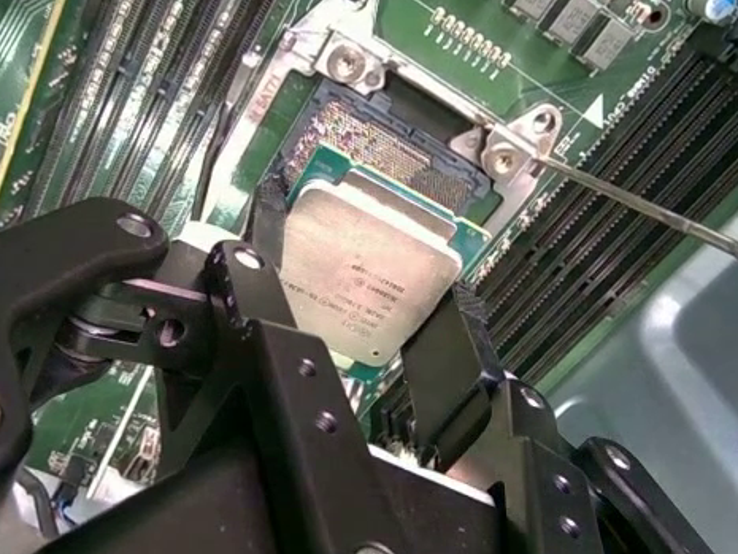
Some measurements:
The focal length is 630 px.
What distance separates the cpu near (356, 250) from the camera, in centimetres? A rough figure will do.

Close to 14 cm.

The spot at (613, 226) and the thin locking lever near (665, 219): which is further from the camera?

I'd go with the spot at (613, 226).

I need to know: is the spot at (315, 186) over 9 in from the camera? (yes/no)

No

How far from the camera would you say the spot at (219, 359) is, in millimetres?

I'd say 96 mm.

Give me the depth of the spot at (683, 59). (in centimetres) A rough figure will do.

Looks like 16 cm.

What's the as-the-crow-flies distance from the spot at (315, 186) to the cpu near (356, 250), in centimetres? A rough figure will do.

They're about 2 cm apart.

